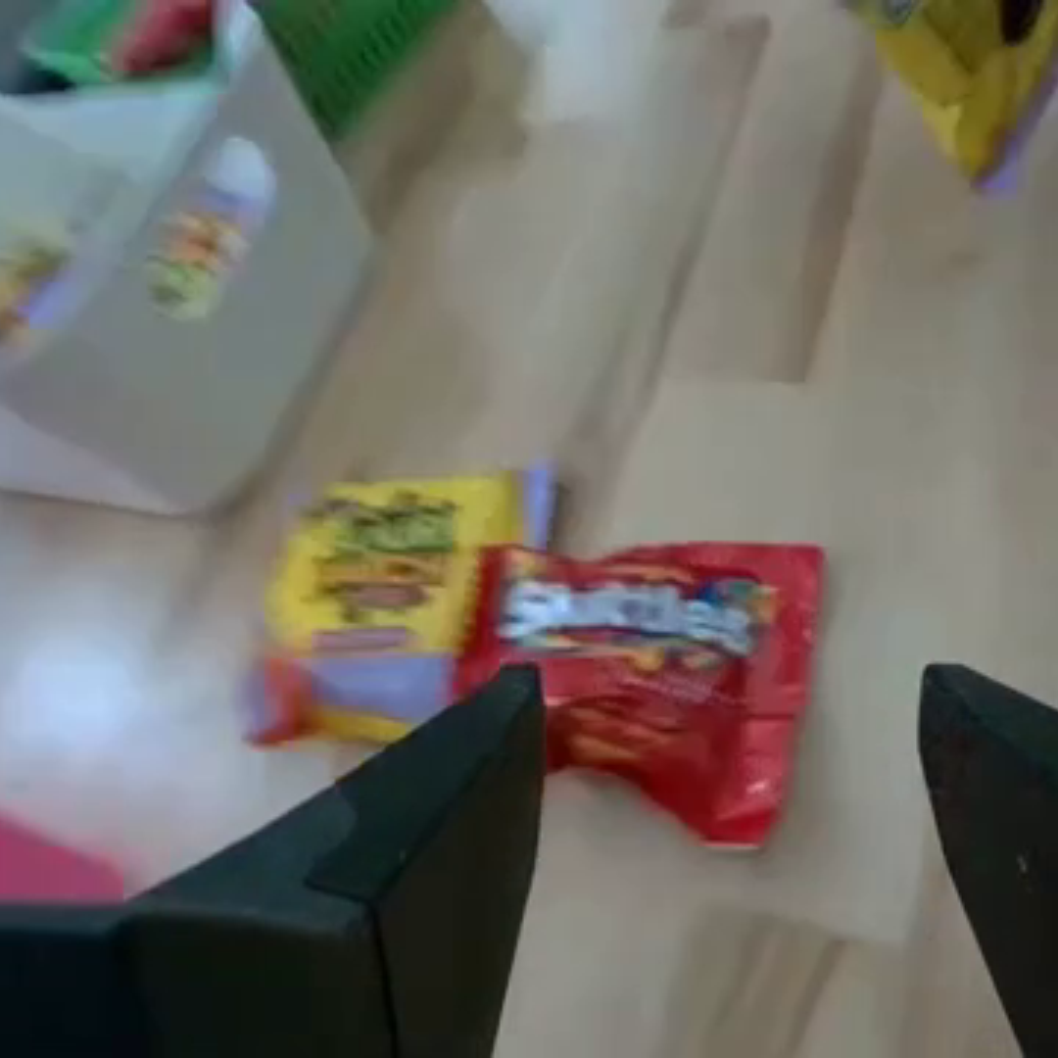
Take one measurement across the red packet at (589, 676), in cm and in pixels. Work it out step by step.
Physical size ≈ 7.7 cm
Opposite edges: (461, 663), (805, 700)
Size in the image = √((805 - 461)² + (700 - 663)²) = 346 px
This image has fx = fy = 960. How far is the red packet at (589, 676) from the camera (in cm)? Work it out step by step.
Depth = focal length × physical size / size in the image = 960 × 7.7 / 346 = 21.4 cm
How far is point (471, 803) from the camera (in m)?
0.077
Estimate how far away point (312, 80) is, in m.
0.355
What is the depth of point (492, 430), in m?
0.273
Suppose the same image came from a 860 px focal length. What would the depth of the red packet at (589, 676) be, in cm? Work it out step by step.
Depth = focal length × physical size / size in the image = 860 × 7.7 / 346 = 19.1 cm
